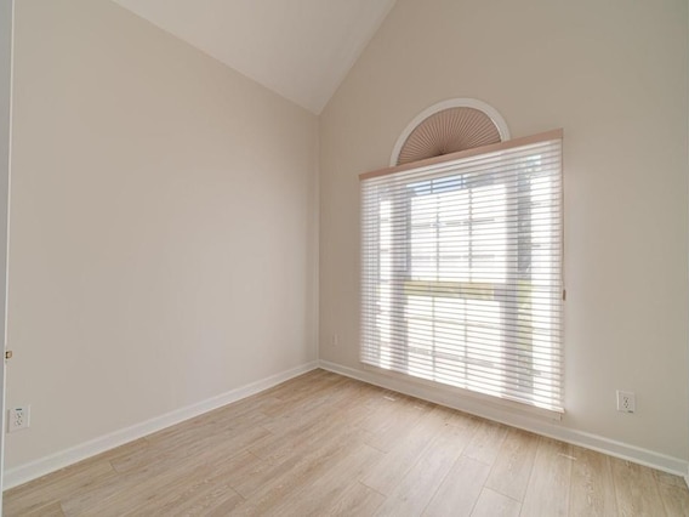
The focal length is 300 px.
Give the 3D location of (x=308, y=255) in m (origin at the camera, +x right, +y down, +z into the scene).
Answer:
(-0.43, -0.04, 3.41)

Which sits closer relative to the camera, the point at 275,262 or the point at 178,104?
the point at 178,104

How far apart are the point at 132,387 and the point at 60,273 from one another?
90 cm

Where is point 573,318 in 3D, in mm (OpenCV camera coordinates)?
(1540, 406, 2080)

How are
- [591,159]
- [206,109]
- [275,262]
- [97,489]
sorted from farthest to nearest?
[275,262] > [206,109] > [591,159] > [97,489]

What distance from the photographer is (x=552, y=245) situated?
6.96 ft

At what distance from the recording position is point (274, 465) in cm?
179

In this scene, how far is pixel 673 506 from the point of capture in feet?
5.15

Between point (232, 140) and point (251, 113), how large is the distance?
0.38 meters

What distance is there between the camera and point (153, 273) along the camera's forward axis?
2.12 meters

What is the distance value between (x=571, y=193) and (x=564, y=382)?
1.29 m

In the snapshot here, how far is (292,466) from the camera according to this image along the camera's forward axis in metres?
1.79

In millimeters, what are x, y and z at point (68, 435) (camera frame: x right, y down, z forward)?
(-1696, 1081, 1745)

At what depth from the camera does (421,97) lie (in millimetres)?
2742

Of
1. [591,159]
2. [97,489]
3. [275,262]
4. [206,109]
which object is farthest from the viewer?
[275,262]

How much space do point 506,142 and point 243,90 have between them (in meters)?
2.30

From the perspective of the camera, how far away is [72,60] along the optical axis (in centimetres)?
175

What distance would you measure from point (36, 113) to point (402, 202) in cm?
262

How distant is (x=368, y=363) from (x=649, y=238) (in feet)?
7.58

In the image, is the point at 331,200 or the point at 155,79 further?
the point at 331,200

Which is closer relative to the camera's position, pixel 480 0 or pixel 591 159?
pixel 591 159

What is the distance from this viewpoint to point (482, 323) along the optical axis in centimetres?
238

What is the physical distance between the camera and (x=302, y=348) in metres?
3.32
